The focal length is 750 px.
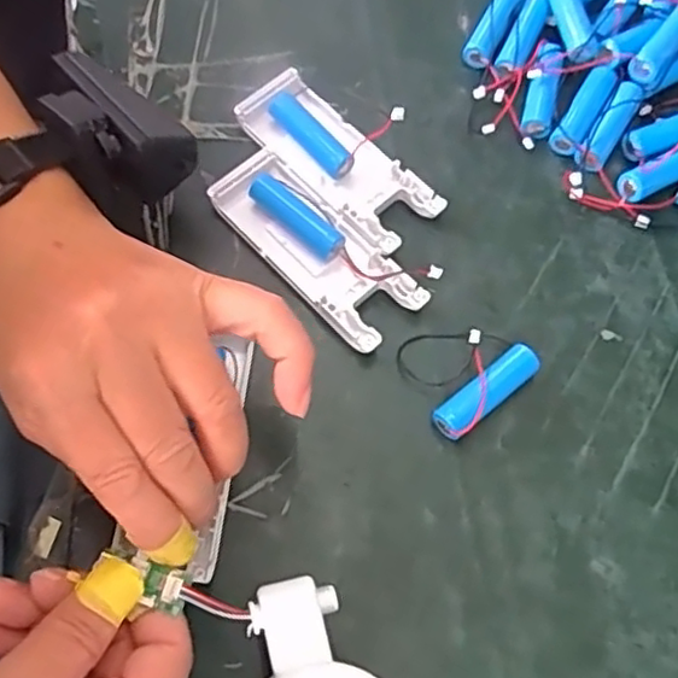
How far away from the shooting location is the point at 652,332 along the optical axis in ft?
1.101

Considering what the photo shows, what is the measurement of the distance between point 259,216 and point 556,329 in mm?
142

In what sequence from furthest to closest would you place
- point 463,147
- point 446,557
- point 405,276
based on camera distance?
point 463,147 > point 405,276 > point 446,557

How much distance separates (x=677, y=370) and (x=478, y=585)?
0.420 ft

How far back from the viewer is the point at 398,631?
0.938ft

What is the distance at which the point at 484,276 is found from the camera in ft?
1.125

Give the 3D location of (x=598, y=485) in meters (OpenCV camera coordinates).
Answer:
(0.105, 0.060, 0.311)

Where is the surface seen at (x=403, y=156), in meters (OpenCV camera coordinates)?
(0.031, -0.087, 0.358)

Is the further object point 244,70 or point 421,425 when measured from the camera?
point 244,70

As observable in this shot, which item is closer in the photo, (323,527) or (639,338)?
(323,527)

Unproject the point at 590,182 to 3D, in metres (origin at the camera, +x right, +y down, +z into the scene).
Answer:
(0.120, -0.074, 0.363)

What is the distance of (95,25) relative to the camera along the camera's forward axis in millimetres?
385

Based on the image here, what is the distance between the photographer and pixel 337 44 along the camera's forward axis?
38.7 centimetres

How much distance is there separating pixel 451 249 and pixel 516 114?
80 millimetres

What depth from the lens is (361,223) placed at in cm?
33.7

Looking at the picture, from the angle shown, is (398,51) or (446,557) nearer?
(446,557)

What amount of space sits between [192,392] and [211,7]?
0.806 feet

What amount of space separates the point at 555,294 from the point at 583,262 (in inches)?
0.88

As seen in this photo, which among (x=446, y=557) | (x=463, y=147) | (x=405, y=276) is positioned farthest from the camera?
(x=463, y=147)

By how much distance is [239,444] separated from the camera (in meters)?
0.258

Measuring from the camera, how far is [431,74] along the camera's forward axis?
0.382m

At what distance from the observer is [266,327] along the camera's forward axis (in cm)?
25.1
